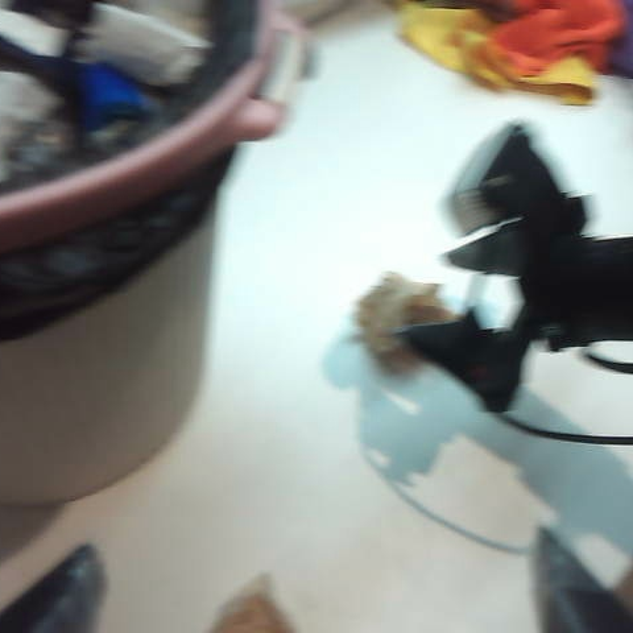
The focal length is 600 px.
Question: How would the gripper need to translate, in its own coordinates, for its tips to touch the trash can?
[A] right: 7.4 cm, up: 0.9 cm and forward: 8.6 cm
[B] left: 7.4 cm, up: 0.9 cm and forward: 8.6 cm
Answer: [B]

